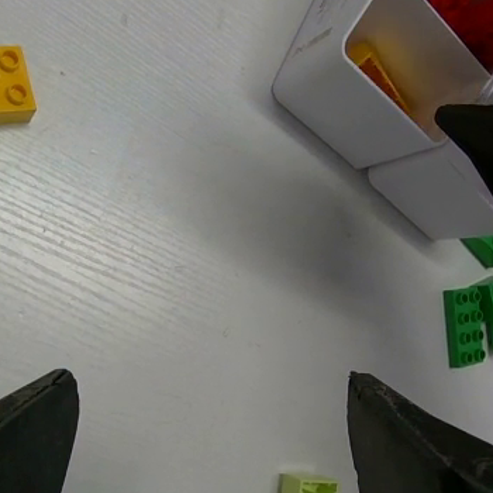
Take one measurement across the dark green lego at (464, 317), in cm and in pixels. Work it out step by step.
Actual span: about 6.2 cm
Edges: (462, 290), (469, 365)
Apparent span = sqrt((469 - 462)^2 + (365 - 290)^2) = 75 px
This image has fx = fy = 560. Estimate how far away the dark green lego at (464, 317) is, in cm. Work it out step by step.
Depth = focal length * actual span / apparent span = 560 * 6.2 / 75 = 46.3 cm
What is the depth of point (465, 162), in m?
0.355
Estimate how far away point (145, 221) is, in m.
0.320
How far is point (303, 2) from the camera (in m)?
0.377
